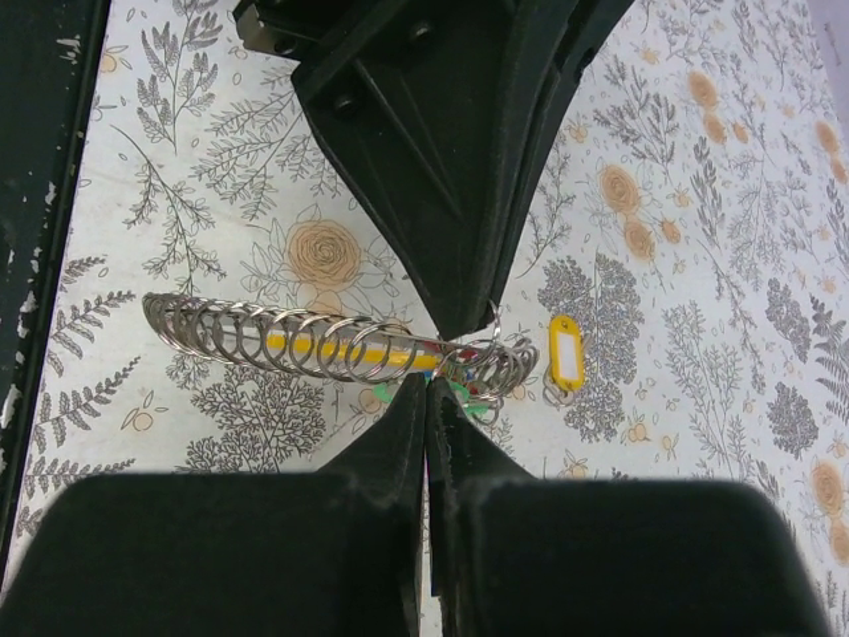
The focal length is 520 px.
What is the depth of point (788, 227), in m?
0.477
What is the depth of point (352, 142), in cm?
14.7
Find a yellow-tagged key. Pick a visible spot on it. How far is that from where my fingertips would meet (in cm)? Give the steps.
Where the fingertips would meet: at (426, 389), depth ≈ 14.9 cm
Yellow-tagged key: at (564, 335), depth ≈ 32.4 cm
Ahead = object depth - fingertip depth = 32.4 - 14.9 = 17.5 cm
Right of the fingertips ≈ 8.5 cm
Down from the fingertips ≈ -1.2 cm
Total distance = sqrt(ahead^2 + right^2 + down^2) = sqrt(17.5^2 + 8.5^2 + (-1.2)^2) = 19.5 cm
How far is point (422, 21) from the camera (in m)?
0.123
